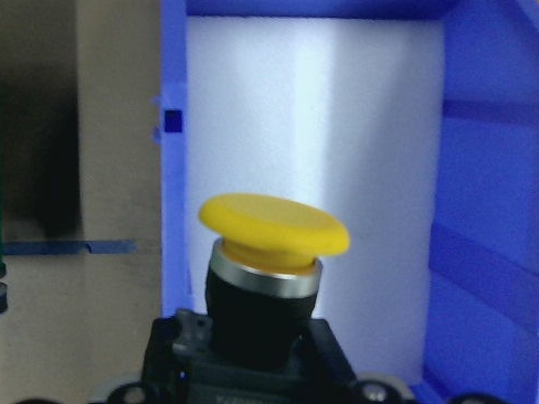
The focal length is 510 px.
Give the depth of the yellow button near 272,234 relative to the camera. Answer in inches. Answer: 5.5 in
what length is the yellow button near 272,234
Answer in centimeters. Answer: 4.2 cm
